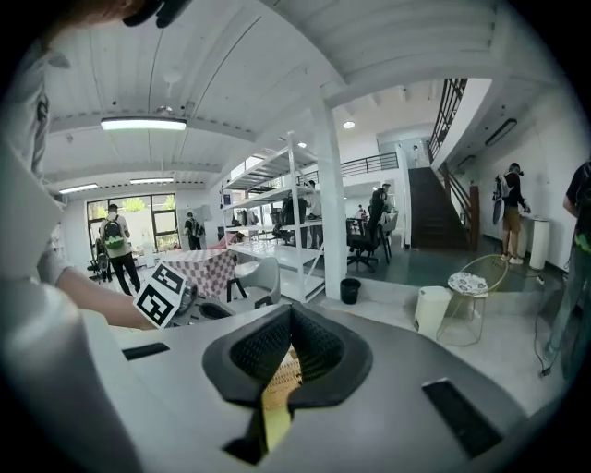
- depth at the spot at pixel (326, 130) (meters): 1.46
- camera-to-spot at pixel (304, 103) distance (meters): 1.57
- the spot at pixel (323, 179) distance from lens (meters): 1.60
